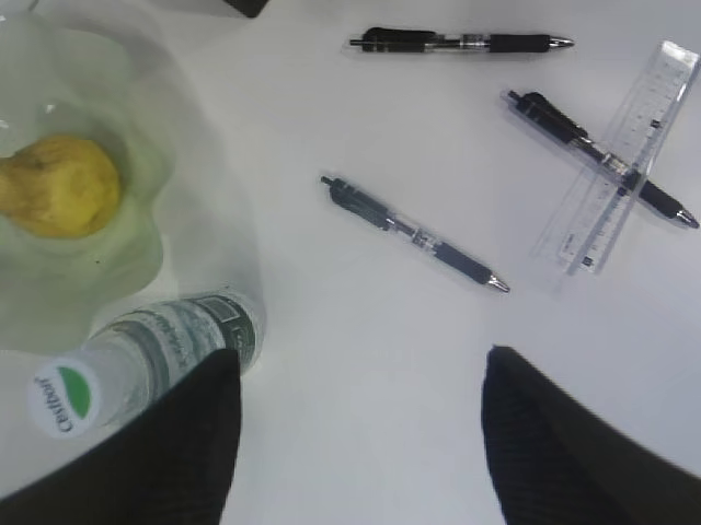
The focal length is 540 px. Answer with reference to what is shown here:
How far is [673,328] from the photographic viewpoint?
13.52 inches

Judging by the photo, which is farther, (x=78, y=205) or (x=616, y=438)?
(x=78, y=205)

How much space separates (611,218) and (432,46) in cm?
16.3

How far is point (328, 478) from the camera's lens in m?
0.367

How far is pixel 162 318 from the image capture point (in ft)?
0.857

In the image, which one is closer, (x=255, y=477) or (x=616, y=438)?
(x=616, y=438)

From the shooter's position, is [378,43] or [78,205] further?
[378,43]

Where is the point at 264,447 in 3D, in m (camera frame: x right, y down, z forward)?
(-0.060, 0.141, 0.373)

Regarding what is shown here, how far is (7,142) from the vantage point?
39.5cm

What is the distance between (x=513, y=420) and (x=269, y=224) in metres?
0.294

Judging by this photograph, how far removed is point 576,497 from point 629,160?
12.68 inches

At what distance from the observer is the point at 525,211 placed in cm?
35.6

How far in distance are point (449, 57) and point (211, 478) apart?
1.077ft

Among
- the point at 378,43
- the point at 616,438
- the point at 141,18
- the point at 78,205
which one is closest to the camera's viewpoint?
the point at 616,438

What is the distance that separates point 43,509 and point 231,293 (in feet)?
1.026

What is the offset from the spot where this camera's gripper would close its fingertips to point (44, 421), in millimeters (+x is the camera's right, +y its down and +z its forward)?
(-117, 35, 83)

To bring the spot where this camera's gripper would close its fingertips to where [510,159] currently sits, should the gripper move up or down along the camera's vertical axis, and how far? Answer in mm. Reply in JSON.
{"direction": "up", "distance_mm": 88}

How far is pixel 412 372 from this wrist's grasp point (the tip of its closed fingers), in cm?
25.1

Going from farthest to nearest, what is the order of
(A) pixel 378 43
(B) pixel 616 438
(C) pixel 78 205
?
(A) pixel 378 43 → (C) pixel 78 205 → (B) pixel 616 438

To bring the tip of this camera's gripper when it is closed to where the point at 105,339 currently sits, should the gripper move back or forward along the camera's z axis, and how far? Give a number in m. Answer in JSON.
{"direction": "forward", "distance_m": 0.109}

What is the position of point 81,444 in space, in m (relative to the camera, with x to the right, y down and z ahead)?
(-0.194, 0.144, 0.390)

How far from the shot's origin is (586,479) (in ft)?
0.239

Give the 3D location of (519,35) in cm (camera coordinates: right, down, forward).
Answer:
(11.0, -13.6, 35.4)

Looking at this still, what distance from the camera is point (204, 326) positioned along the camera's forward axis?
11.13 inches

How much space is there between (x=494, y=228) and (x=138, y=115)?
25.6 centimetres

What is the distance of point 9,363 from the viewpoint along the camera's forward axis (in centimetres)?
39.9

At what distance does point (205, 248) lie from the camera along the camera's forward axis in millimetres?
383
